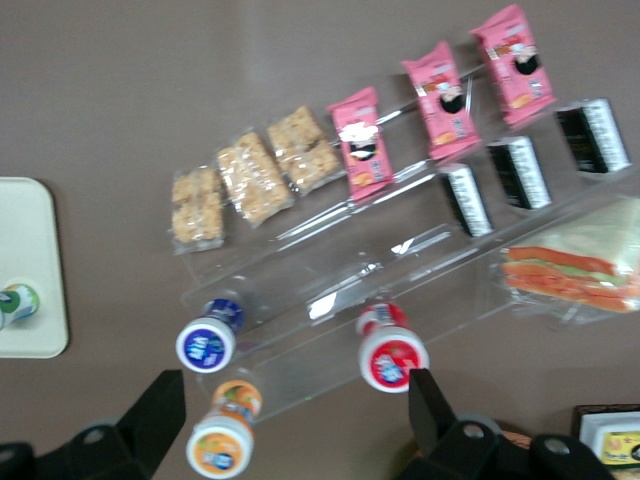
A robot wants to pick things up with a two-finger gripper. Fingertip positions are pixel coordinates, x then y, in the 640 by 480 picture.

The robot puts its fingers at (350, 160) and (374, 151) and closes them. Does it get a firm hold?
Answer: No

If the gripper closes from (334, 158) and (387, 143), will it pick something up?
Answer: Yes

